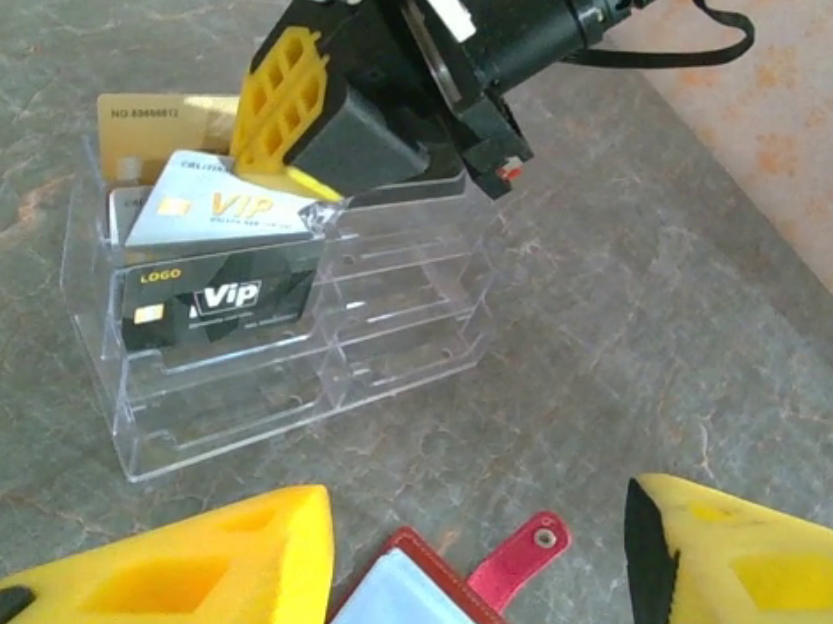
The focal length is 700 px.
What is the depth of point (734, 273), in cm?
63.2
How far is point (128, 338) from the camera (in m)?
0.280
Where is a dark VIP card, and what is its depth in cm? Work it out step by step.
Location: (207, 297)
Edges: (122, 310), (311, 283)
Size in the image = sqrt((311 - 122)**2 + (310 - 283)**2) = 191 px
True size ~ 8.3 cm
Distance = focal length * true size / size in the image = 700 * 8.3 / 191 = 30.4 cm
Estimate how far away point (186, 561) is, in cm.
7.1
